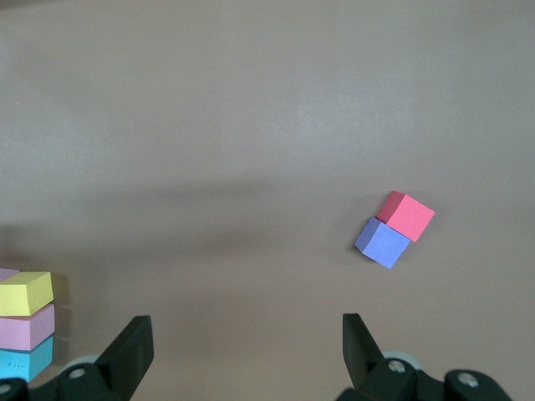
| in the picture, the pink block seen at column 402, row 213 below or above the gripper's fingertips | above |
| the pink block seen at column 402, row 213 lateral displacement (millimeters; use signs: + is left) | -234 |
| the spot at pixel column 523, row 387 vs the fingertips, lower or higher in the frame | lower |
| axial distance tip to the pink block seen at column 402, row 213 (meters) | 0.370 |
